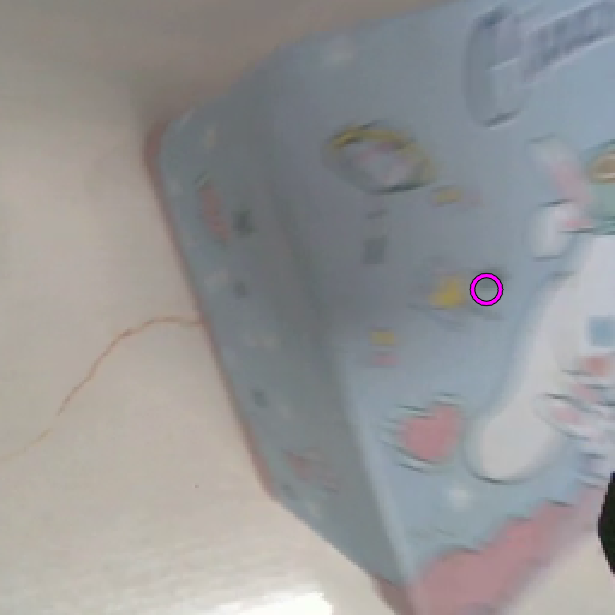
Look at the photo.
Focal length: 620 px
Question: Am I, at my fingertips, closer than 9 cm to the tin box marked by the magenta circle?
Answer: yes

